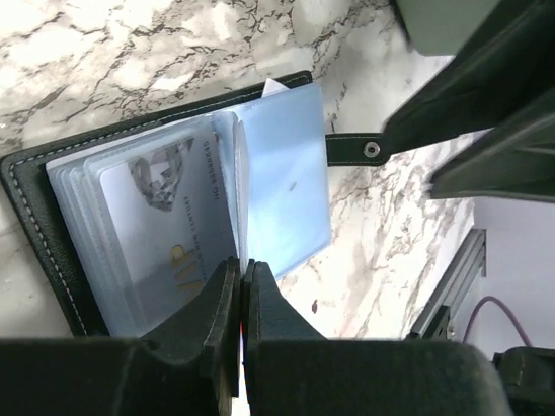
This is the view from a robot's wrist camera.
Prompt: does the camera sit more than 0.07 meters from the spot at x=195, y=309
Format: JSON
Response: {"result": true}

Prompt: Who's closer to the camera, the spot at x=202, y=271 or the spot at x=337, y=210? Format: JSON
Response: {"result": "spot at x=202, y=271"}

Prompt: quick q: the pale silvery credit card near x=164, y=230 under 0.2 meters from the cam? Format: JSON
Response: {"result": true}

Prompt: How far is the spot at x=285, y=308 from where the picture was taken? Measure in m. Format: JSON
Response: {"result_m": 0.096}

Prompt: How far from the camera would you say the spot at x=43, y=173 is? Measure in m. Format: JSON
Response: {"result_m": 0.123}

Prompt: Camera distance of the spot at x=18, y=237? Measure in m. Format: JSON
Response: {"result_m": 0.122}

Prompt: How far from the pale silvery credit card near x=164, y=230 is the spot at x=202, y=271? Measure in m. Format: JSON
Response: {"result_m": 0.026}

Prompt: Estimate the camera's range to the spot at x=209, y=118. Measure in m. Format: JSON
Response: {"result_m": 0.157}

